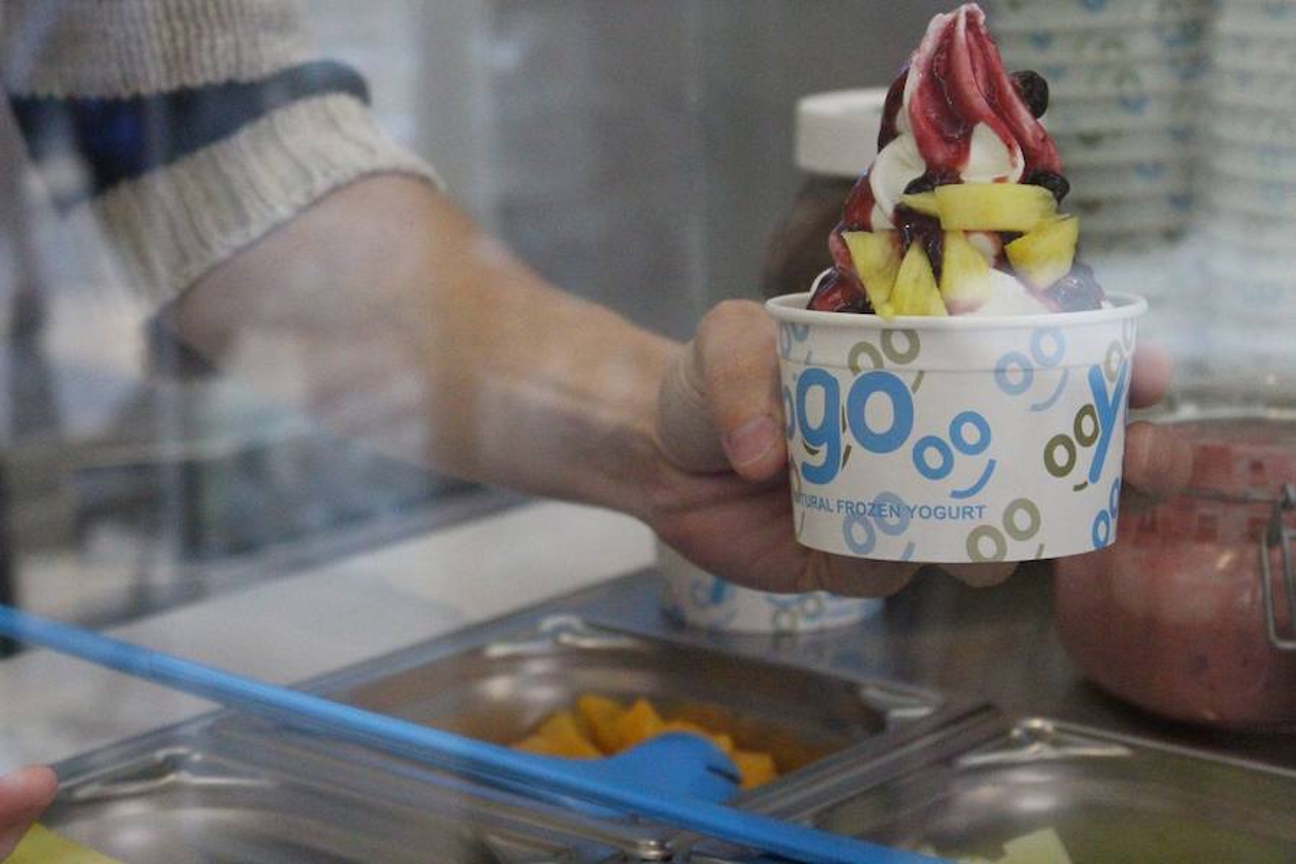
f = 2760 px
What's the depth to the beige knit cuff @ [241, 190]? No need to be exact. Say it as you would aloud.
=> ninety-two centimetres
Farther one, point [696, 235] or the pineapple chunk @ [994, 206]?
=> point [696, 235]
Distance between the mango cube @ [560, 739] and the stainless steel tray @ [650, 671] please
No need to be exact. Say it as you would aloud.
=> four centimetres
